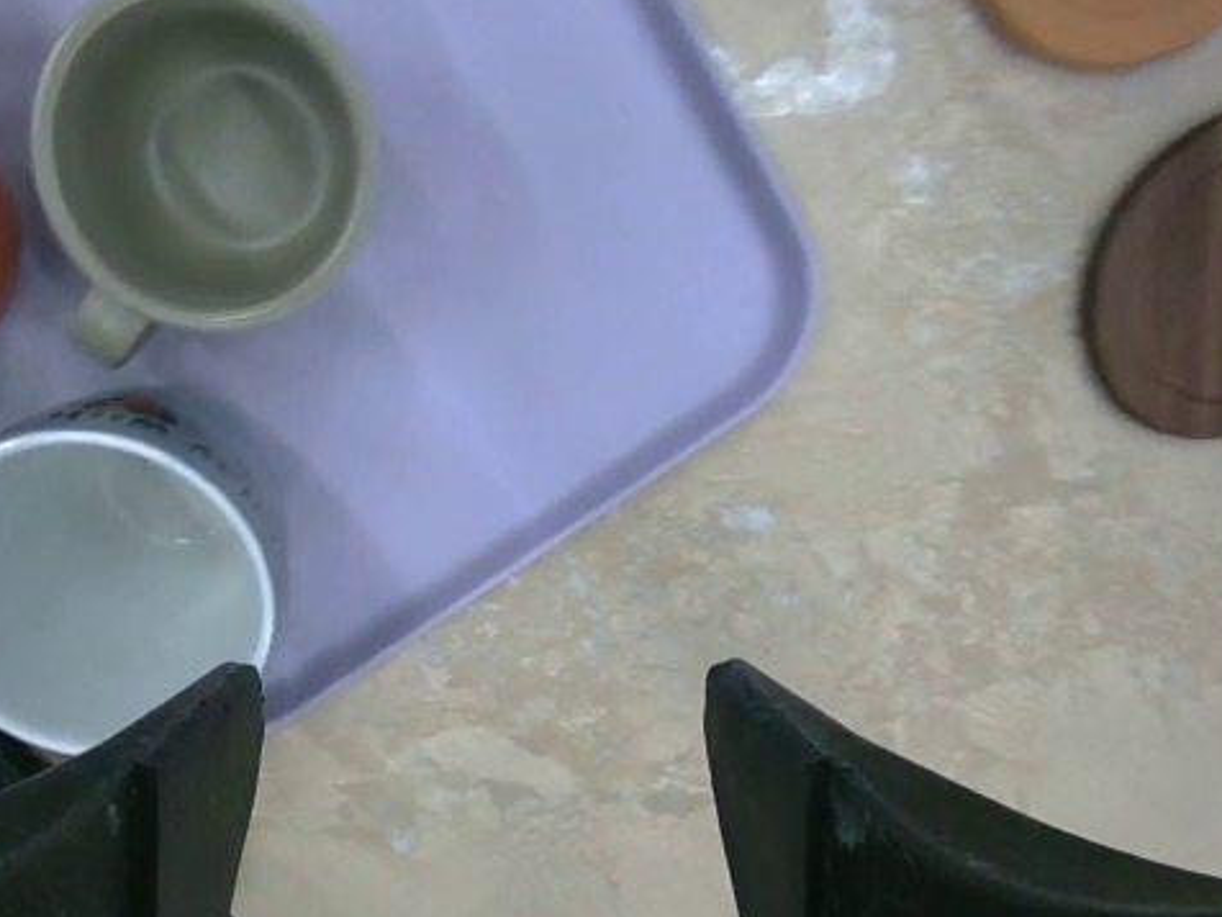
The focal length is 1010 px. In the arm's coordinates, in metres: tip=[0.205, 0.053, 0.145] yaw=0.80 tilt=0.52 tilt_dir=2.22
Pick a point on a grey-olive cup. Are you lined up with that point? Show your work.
Grey-olive cup: pixel (206, 150)
Going straight down, the gripper lands at: (444, 442)
Offset right in the image ≈ -0.055 m
Offset up in the image ≈ 0.074 m
Image right, in the arm's axes = (cos(yaw), sin(yaw)) = (cos(0.80), sin(0.80)) = (0.697, 0.717)
Image up, in the arm's axes = (-sin(yaw), cos(yaw)) = (-0.717, 0.697)
Move = offset right × image right + offset up × image up = -0.055 × (0.697, 0.717) + 0.074 × (-0.717, 0.697) = (-0.091, 0.012) m
Target = tip + move = (0.205, 0.053) + (-0.091, 0.012) = (0.114, 0.065) m
Length of the move = √((-0.091)² + 0.012²) = 0.092 m
Lined up (within 0.02 m)? 0.092 ≥ 0.02, so no
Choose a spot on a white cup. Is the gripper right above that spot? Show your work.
White cup: pixel (93, 561)
Going straight down, the gripper lands at: (444, 442)
Offset right in the image ≈ -0.089 m
Offset up in the image ≈ -0.021 m
Image right, in the arm's axes = (cos(yaw), sin(yaw)) = (cos(0.80), sin(0.80)) = (0.697, 0.717)
Image up, in the arm's axes = (-sin(yaw), cos(yaw)) = (-0.717, 0.697)
Move = offset right × image right + offset up × image up = -0.089 × (0.697, 0.717) + (-0.021) × (-0.717, 0.697) = (-0.047, -0.078) m
Target = tip + move = (0.205, 0.053) + (-0.047, -0.078) = (0.158, -0.025) m
Length of the move = √((-0.047)² + (-0.078)²) = 0.091 m
Lined up (within 0.02 m)? 0.091 ≥ 0.02, so no
